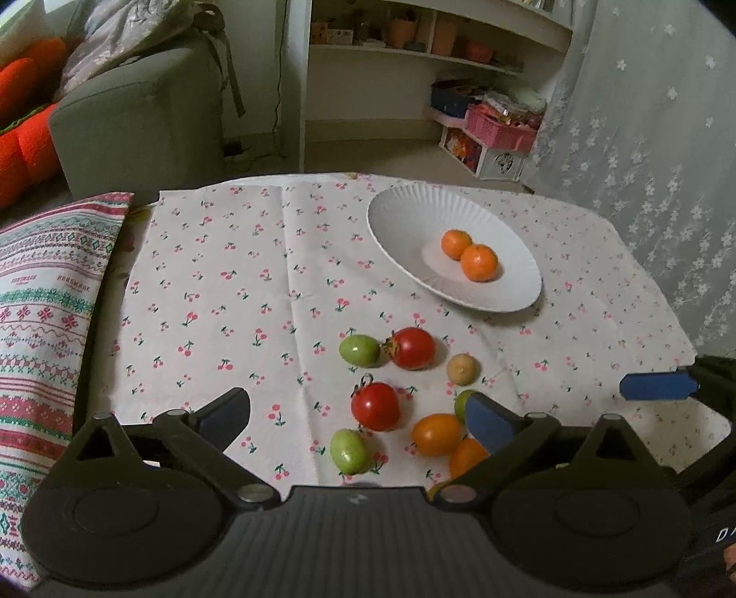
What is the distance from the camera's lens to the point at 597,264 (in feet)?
1.42

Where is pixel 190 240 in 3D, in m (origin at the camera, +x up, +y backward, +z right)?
(0.089, -0.371, -0.202)

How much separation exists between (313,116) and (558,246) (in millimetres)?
1113

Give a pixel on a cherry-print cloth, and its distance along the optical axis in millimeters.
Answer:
[239, 285], 337 millimeters

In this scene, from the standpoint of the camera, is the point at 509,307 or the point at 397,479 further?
the point at 509,307

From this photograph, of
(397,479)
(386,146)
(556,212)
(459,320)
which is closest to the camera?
(397,479)

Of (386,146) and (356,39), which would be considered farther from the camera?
(386,146)

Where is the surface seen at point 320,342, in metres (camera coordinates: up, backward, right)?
(-0.025, -0.306, -0.034)

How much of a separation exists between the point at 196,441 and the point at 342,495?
0.135 ft

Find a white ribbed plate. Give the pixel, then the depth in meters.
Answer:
[405, 216], 0.389 meters

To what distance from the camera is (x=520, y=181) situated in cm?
118.6

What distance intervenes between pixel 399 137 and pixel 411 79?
28.0 centimetres

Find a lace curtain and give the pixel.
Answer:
[653, 151]

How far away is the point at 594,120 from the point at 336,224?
978mm

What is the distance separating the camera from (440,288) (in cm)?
33.1

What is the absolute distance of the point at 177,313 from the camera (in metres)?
0.31

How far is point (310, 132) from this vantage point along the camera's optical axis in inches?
48.45

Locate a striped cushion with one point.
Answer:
(42, 295)

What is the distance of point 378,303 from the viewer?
1.112 ft

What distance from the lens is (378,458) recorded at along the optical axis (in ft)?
0.81

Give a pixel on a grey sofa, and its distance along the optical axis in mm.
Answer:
(133,119), 309 mm

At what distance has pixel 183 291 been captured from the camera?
1.062ft
